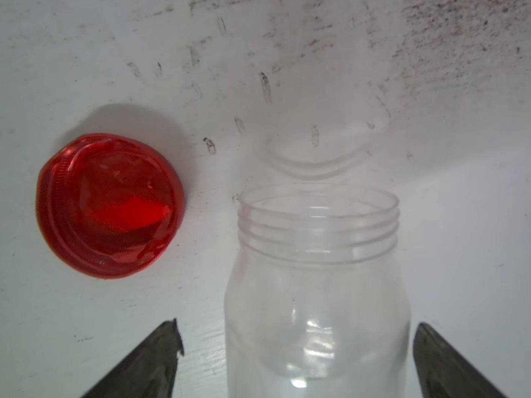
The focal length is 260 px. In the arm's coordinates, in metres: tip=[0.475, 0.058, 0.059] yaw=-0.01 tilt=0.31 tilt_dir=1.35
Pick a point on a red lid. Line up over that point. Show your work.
Red lid: pixel (110, 193)
Spot straight below the gripper: (289, 271)
Error right in the image ≈ -0.089 m
Error up in the image ≈ 0.043 m
Image right, in the arm's axes = (cos(yaw), sin(yaw)) = (cos(-0.01), sin(-0.01)) = (1.000, -0.010)
Image up, in the arm's axes = (-sin(yaw), cos(yaw)) = (0.010, 1.000)
Move = error right * image right + error up * image up = -0.089 * (1.000, -0.010) + 0.043 * (0.010, 1.000) = (-0.089, 0.044) m
Target = tip + move = (0.475, 0.058) + (-0.089, 0.044) = (0.386, 0.102) m
Length of the move = sqrt((-0.089)^2 + 0.044^2) = 0.099 m
Already lined up (within 0.02 m)? 0.099 >= 0.02, so no
